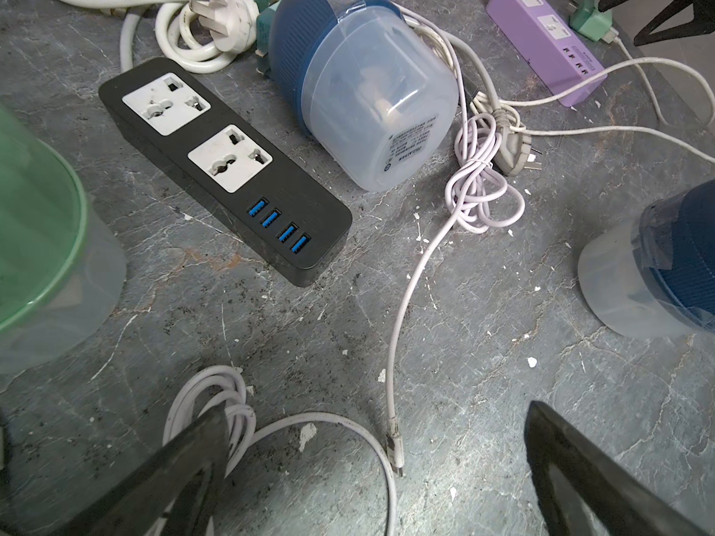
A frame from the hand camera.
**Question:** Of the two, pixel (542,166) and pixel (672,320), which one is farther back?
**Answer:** pixel (542,166)

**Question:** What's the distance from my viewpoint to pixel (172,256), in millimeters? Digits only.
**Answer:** 183

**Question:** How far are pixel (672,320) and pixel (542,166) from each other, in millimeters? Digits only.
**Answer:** 159

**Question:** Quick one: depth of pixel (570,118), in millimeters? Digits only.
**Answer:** 315

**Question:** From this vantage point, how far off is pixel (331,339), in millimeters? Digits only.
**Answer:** 186

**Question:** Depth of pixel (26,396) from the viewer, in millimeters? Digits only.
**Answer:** 151

